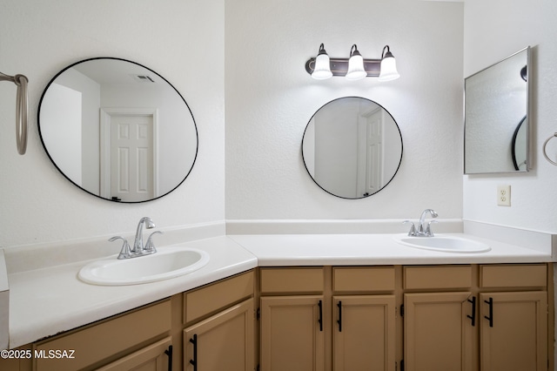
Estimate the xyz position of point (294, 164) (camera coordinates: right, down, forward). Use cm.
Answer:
(12, -16, 176)

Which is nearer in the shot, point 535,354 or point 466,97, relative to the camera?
point 535,354

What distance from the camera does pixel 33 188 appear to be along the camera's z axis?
3.44 feet

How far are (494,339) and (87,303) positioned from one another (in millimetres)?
1835

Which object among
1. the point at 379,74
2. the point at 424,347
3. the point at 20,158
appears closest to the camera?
the point at 20,158

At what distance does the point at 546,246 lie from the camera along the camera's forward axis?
49.1 inches

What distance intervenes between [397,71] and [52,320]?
2.20 metres

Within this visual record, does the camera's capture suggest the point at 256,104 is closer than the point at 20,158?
No

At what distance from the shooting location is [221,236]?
1653mm

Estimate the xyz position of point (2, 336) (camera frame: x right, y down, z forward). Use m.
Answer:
(-0.68, 0.37, 0.59)

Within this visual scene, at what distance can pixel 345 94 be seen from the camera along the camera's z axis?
69.8 inches

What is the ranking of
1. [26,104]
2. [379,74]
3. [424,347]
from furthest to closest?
[379,74] → [424,347] → [26,104]

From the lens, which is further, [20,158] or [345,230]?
[345,230]

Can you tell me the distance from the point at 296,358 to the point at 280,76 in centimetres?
175

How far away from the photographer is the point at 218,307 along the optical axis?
1060mm

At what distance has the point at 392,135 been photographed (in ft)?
5.85

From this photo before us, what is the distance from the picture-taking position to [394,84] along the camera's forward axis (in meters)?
1.79

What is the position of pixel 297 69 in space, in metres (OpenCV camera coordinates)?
(0.14, -0.85, 1.75)

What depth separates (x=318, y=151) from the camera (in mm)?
1760

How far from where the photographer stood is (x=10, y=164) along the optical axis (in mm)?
999

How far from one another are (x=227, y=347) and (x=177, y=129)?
1.21 metres

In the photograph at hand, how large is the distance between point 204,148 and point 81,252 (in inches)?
33.8

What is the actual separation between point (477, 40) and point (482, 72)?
28cm
